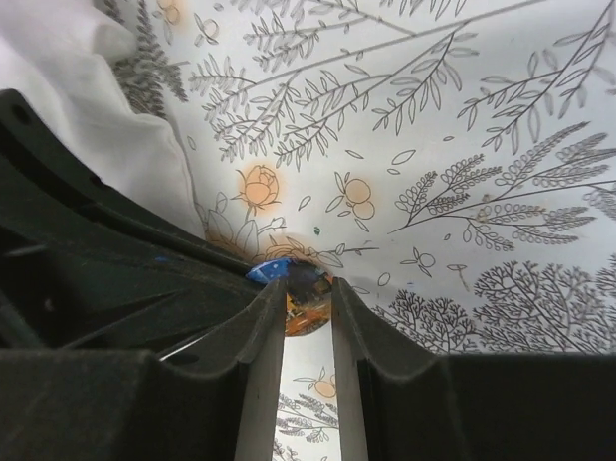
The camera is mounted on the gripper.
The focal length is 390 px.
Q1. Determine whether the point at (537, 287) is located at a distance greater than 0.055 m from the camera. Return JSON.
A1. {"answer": true}

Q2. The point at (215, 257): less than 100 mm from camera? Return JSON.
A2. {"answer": false}

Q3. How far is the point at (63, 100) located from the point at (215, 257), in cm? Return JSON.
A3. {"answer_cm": 10.1}

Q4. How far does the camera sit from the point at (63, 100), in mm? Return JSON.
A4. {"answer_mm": 175}

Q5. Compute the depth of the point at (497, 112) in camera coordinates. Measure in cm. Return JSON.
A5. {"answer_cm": 11.8}

